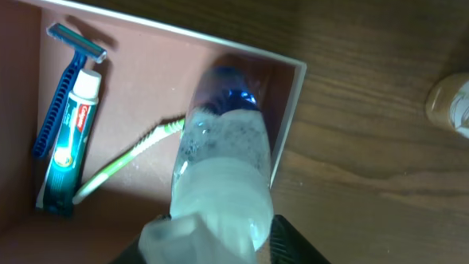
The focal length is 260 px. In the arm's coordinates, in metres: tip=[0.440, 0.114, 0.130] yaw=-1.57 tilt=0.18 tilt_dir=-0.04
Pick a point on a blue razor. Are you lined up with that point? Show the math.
Blue razor: at (87, 49)
Spot straight below the gripper: (219, 141)
Error right in the image ≈ -0.099 m
Error up in the image ≈ 0.074 m
Image right, in the arm's axes = (cos(yaw), sin(yaw)) = (cos(-1.57), sin(-1.57)) = (0.001, -1.000)
Image up, in the arm's axes = (-sin(yaw), cos(yaw)) = (1.000, 0.001)
Move = error right × image right + error up × image up = -0.099 × (0.001, -1.000) + 0.074 × (1.000, 0.001) = (0.074, 0.099) m
New position = tip + move = (0.440, 0.114) + (0.074, 0.099) = (0.514, 0.213) m
Distance to move = √(0.074² + 0.099²) = 0.124 m
Lined up (within 0.02 m)? 0.124 ≥ 0.02, so no
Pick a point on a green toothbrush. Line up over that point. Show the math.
Green toothbrush: at (166, 129)
Spot straight below the gripper: (219, 141)
Error right in the image ≈ -0.046 m
Error up in the image ≈ 0.010 m
Image right, in the arm's axes = (cos(yaw), sin(yaw)) = (cos(-1.57), sin(-1.57)) = (0.001, -1.000)
Image up, in the arm's axes = (-sin(yaw), cos(yaw)) = (1.000, 0.001)
Move = error right × image right + error up × image up = -0.046 × (0.001, -1.000) + 0.010 × (1.000, 0.001) = (0.010, 0.046) m
New position = tip + move = (0.440, 0.114) + (0.010, 0.046) = (0.450, 0.160) m
Distance to move = √(0.010² + 0.046²) = 0.047 m
Lined up before moving (within 0.02 m)? 0.047 ≥ 0.02, so no
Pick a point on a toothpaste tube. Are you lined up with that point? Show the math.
Toothpaste tube: at (58, 188)
Spot straight below the gripper: (219, 141)
Error right in the image ≈ -0.144 m
Error up in the image ≈ -0.043 m
Image right, in the arm's axes = (cos(yaw), sin(yaw)) = (cos(-1.57), sin(-1.57)) = (0.001, -1.000)
Image up, in the arm's axes = (-sin(yaw), cos(yaw)) = (1.000, 0.001)
Move = error right × image right + error up × image up = -0.144 × (0.001, -1.000) + (-0.043) × (1.000, 0.001) = (-0.043, 0.144) m
New position = tip + move = (0.440, 0.114) + (-0.043, 0.144) = (0.397, 0.258) m
Distance to move = √((-0.043)² + 0.144²) = 0.150 m
Lined up (within 0.02 m)? 0.150 ≥ 0.02, so no
